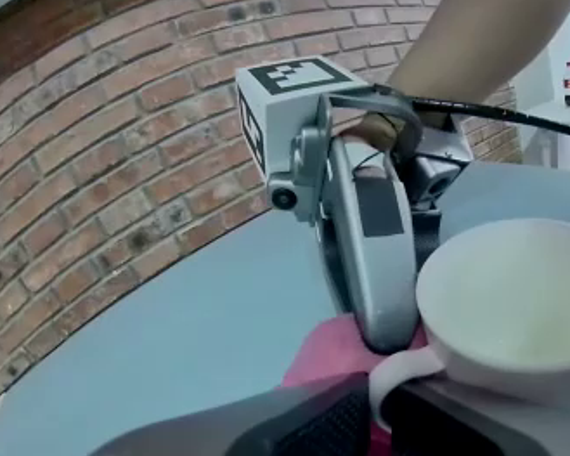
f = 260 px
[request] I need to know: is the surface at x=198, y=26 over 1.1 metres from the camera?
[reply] Nope
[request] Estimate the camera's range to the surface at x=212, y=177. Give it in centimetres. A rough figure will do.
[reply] Around 57 centimetres
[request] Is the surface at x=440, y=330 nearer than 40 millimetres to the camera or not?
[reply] Nope
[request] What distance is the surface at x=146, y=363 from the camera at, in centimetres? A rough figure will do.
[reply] Around 31 centimetres
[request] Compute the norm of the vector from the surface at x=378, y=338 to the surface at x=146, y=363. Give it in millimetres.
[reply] Around 330 millimetres
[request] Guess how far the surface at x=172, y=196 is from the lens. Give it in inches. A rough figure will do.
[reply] Around 22 inches
